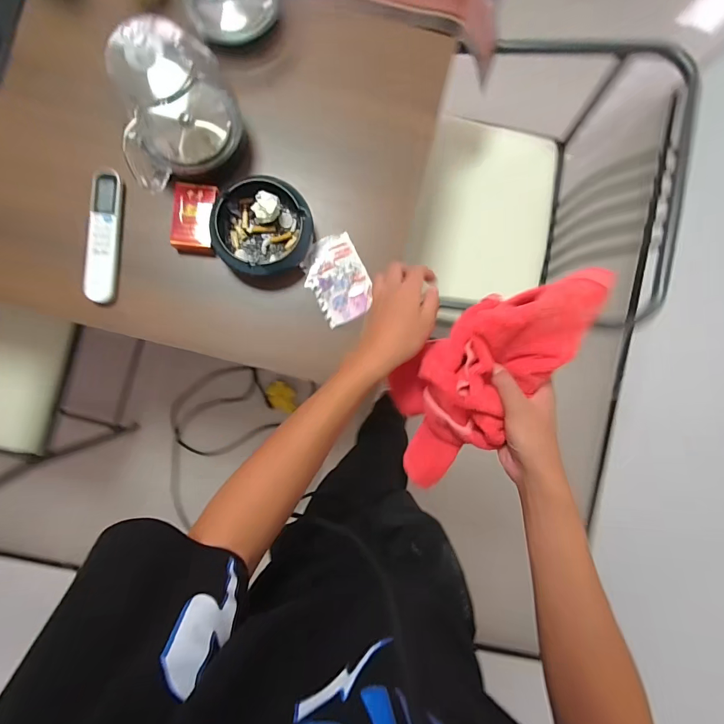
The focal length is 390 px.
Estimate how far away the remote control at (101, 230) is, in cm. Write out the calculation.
Edge pixels: (110, 170), (99, 305)
Real span parallel to the image plane ≈ 18.8 cm
Span in the image = √((110 − 99)² + (305 − 170)²) = 135 px
Distance from the camera = focal length × real span / span in the image = 390 × 18.8 / 135 = 54.3 cm
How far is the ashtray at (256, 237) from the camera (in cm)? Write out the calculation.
Edge pixels: (209, 227), (314, 227)
Real span parallel to the image plane ≈ 14.6 cm
Span in the image = 314 − 209 = 105 px
Distance from the camera = focal length × real span / span in the image = 390 × 14.6 / 105 = 54.2 cm
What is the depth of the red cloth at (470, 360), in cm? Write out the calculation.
Edge pixels: (404, 453), (614, 275)
Real span parallel to the image plane ≈ 29.3 cm
Span in the image = √((614 − 404)² + (453 − 275)²) = 275 px
Distance from the camera = focal length × real span / span in the image = 390 × 29.3 / 275 = 41.6 cm
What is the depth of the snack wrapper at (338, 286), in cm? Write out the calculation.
Edge pixels: (317, 241), (356, 318)
Real span parallel to the image plane ≈ 12.8 cm
Span in the image = √((356 − 317)² + (318 − 241)²) = 86 px
Distance from the camera = focal length × real span / span in the image = 390 × 12.8 / 86 = 58.0 cm
